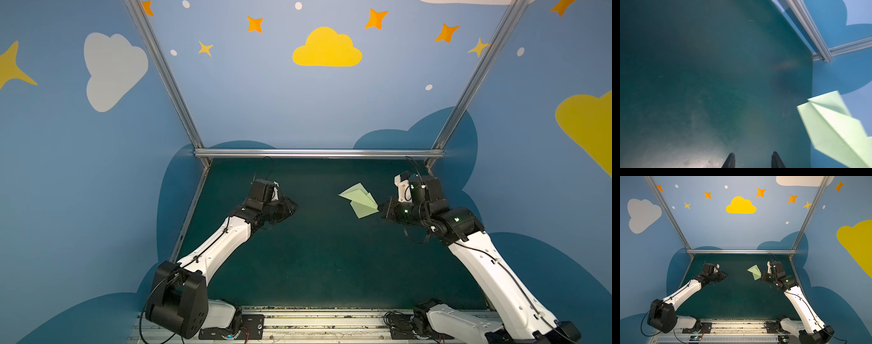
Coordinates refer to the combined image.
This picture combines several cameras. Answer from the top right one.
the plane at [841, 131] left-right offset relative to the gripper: Right: 18 cm.
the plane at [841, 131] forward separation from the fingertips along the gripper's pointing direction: 10 cm.
